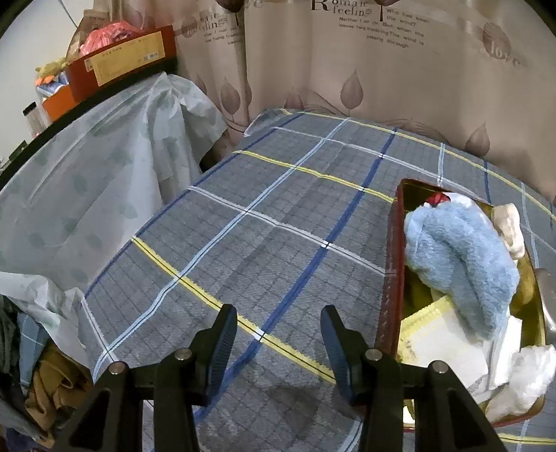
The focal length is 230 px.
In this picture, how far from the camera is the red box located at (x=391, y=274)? 6.9 inches
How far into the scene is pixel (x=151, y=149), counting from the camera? 22.8 inches
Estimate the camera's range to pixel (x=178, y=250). 9.4 inches
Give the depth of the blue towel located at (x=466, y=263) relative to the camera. 4.4 inches
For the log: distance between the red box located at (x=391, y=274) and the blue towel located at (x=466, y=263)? 2.8 inches
